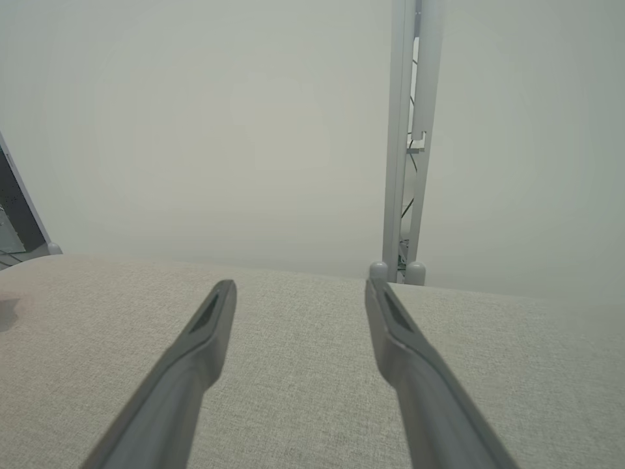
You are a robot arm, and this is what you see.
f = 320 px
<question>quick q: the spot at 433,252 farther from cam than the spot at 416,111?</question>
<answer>yes</answer>
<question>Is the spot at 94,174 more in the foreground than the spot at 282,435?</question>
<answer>no</answer>
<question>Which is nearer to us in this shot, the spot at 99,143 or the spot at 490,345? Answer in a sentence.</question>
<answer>Comparing the spot at 99,143 and the spot at 490,345, the smaller distance from the camera belongs to the spot at 490,345.</answer>
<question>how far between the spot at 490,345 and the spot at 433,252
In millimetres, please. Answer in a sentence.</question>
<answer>The actual distance between the spot at 490,345 and the spot at 433,252 is close to 396 mm.</answer>
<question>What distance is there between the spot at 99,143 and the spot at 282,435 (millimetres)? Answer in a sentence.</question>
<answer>The vector from the spot at 99,143 to the spot at 282,435 has a length of 801 mm.</answer>
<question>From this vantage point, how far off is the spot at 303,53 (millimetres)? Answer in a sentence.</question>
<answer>The spot at 303,53 appears at a camera distance of 582 mm.</answer>
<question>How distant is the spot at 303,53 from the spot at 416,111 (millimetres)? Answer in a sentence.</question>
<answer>The segment joining the spot at 416,111 and the spot at 303,53 has a length of 221 mm.</answer>
